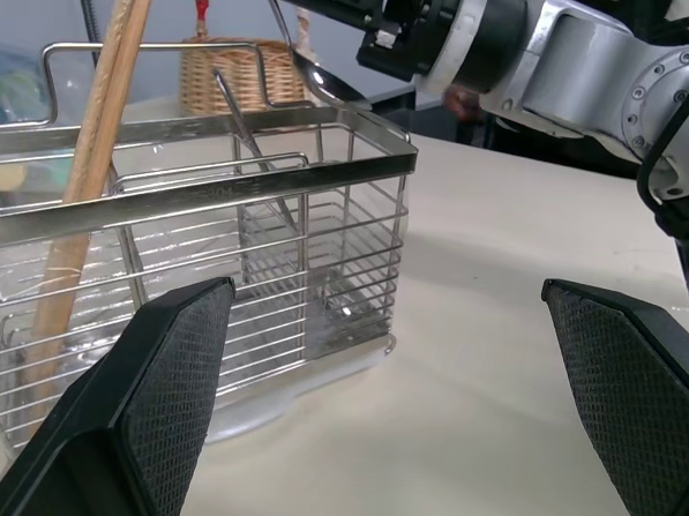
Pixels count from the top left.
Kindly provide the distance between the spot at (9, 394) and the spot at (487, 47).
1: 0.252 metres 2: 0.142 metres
1
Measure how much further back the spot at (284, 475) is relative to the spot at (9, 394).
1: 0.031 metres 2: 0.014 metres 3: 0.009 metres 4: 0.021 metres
1
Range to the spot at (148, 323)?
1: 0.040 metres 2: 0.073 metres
2
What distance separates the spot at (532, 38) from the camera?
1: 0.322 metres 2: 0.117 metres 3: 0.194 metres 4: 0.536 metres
3
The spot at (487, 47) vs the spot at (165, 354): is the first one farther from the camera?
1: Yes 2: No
1
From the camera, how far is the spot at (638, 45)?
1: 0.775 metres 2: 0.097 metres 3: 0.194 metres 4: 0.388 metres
3
